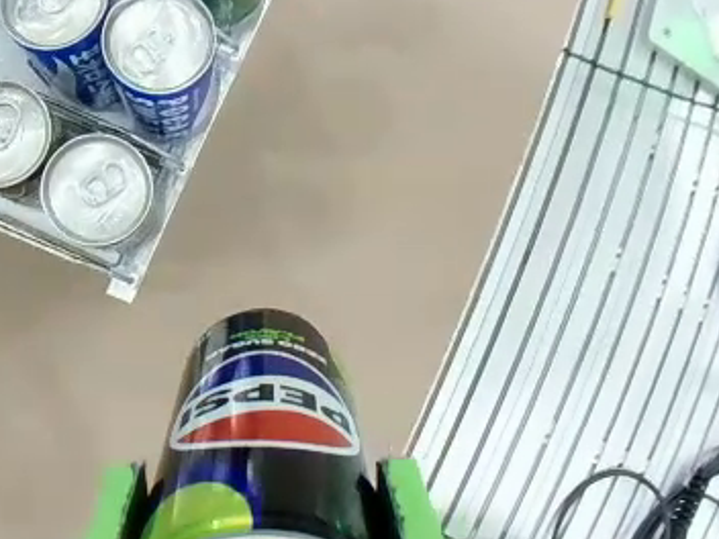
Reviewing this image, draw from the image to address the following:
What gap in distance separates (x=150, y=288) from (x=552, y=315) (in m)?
0.369

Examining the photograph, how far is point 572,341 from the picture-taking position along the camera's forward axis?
2.143 ft

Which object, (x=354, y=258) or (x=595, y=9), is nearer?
(x=354, y=258)

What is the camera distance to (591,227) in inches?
25.90

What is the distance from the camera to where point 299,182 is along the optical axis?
1.525ft

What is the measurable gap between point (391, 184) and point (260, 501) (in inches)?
14.84

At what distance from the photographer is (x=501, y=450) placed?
0.636 m

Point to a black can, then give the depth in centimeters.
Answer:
(264,423), 13.9 centimeters

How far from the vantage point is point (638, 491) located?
67.2 cm

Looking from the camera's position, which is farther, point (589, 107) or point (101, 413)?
point (589, 107)

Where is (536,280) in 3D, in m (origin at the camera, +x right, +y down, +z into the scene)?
(0.159, 0.010, 0.645)

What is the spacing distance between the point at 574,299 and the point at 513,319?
6.5cm

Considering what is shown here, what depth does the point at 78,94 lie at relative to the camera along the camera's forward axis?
0.376 metres

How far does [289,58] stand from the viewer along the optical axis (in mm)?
463

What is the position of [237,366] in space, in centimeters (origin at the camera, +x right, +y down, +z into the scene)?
(-2.8, 2.2, 16.5)

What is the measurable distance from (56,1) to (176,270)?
195mm

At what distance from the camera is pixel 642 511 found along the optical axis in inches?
26.51

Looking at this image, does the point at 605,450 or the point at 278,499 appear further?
the point at 605,450
